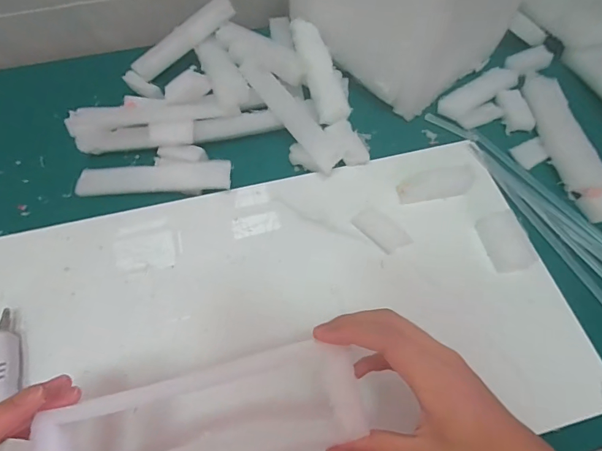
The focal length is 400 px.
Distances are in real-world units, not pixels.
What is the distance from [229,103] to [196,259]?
0.182 metres

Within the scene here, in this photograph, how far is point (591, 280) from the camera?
39.8 cm

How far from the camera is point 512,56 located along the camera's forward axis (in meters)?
0.537

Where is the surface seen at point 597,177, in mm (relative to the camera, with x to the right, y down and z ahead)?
(323, -52, 432)

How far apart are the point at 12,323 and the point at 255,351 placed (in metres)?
0.219

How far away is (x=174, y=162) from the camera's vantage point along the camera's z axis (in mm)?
437

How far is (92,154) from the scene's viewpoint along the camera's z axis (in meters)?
0.453

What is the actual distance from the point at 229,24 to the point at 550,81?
1.356 feet

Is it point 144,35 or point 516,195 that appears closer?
point 516,195

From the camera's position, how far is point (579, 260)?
40.9 cm

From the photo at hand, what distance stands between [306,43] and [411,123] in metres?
0.161

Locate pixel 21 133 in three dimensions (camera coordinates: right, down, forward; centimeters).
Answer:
(-33.5, -11.0, 47.4)

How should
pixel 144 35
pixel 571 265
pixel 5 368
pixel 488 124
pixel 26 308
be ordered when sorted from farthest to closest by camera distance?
1. pixel 144 35
2. pixel 488 124
3. pixel 571 265
4. pixel 26 308
5. pixel 5 368

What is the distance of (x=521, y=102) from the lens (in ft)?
1.625

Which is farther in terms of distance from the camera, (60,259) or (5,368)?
(60,259)

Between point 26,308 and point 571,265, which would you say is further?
point 571,265

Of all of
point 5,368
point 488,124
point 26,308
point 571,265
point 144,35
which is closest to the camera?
point 5,368

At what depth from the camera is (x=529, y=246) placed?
1.315 ft

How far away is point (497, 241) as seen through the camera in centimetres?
40.4

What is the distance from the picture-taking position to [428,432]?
9.25 inches

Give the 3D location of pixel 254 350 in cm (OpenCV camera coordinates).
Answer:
(-4.2, 11.4, 35.9)

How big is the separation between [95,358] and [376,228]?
0.290m

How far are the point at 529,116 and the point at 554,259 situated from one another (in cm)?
18.5
